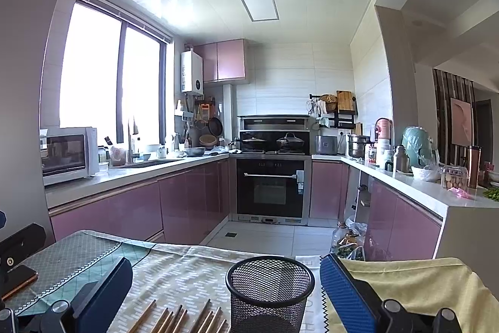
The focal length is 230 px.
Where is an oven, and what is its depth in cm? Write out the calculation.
Location: (272, 184)
Edges: (235, 186), (309, 190)
Size in the image = √((309 - 235)² + (190 - 186)²) = 74 px
True size ≈ 84.9 cm
Distance = focal length · true size / size in the image = 230 · 84.9 / 74 = 263.9 cm
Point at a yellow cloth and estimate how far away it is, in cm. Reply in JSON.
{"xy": [392, 278], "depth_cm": 31.8}
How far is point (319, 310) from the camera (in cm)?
28.6
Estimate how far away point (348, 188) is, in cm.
202.4
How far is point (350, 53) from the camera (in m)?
2.381
